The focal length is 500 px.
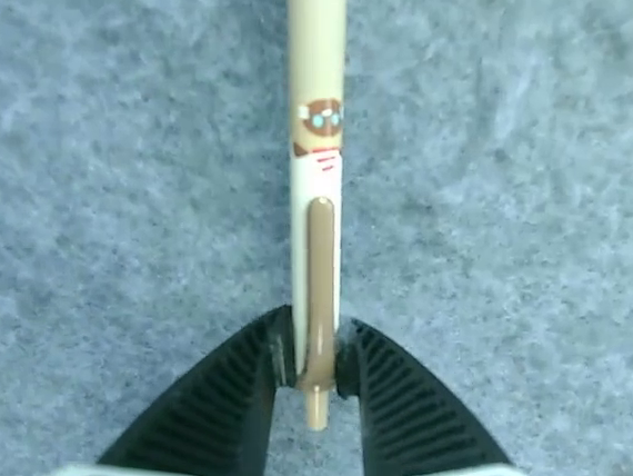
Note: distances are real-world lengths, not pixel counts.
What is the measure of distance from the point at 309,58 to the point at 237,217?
0.05 m

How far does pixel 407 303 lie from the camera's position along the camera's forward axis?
13.8cm

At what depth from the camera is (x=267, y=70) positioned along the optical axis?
119 mm

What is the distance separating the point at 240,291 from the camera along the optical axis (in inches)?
5.45

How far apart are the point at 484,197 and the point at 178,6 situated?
0.283ft

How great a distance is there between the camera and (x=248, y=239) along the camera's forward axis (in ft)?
0.44

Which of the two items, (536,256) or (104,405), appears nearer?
(536,256)

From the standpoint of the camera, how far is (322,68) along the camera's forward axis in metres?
0.10

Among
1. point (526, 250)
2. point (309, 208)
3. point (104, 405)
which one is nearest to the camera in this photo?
point (309, 208)

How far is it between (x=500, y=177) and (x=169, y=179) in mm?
84

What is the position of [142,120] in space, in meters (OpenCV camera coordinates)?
(-0.042, -0.028, 0.123)

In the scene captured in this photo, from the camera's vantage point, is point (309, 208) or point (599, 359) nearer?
point (309, 208)

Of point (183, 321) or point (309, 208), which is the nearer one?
point (309, 208)

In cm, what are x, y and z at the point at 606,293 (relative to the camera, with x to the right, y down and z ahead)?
(8.0, 1.5, 13.5)

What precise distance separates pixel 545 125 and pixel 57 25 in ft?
0.38

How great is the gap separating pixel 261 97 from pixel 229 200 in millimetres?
27

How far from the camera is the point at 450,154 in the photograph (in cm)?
12.4

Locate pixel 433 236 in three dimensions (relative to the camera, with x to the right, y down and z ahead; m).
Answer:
(0.031, 0.000, 0.131)

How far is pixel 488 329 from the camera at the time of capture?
140mm

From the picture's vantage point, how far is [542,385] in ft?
0.47

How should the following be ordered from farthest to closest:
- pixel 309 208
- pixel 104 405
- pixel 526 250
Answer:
1. pixel 104 405
2. pixel 526 250
3. pixel 309 208

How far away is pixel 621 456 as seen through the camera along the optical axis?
15.2cm
